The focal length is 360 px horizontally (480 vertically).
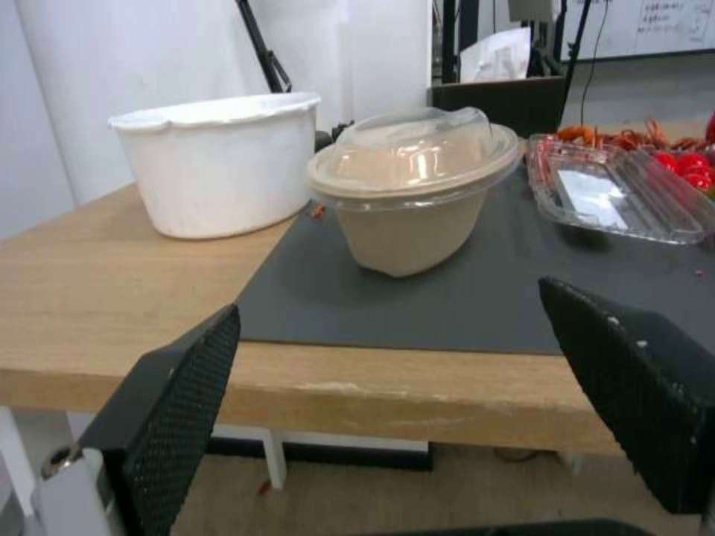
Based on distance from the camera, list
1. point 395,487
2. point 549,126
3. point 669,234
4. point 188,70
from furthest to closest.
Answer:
point 395,487, point 188,70, point 549,126, point 669,234

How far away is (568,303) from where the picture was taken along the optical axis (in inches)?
3.98

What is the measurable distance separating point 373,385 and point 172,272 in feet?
0.738

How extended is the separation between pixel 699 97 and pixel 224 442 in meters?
3.294

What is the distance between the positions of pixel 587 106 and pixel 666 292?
2.847m

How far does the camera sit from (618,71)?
95.78 inches

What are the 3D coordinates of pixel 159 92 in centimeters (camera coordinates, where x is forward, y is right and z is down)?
(82.0, -45.2, -30.4)

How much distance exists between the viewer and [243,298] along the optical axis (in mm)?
273

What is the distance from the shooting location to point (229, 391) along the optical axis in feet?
0.667

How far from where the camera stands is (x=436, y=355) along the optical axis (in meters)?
0.203

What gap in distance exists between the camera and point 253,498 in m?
1.045

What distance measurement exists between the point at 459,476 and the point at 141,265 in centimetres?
96.8

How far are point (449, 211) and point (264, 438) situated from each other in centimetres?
96.7

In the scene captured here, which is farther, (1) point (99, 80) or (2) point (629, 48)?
(2) point (629, 48)

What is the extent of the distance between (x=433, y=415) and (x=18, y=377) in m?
0.268

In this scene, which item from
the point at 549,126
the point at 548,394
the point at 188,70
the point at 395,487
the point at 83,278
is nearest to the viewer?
the point at 548,394

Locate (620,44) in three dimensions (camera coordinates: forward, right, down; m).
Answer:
(2.244, 1.643, -1.061)

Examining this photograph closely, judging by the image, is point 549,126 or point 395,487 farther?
point 395,487

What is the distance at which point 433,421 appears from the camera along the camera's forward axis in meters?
0.182

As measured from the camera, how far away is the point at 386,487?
1030mm

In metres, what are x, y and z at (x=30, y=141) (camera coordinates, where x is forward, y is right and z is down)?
(0.808, -0.735, -0.217)

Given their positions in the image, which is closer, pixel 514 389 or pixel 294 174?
pixel 514 389

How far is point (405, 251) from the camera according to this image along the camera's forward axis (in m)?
0.251
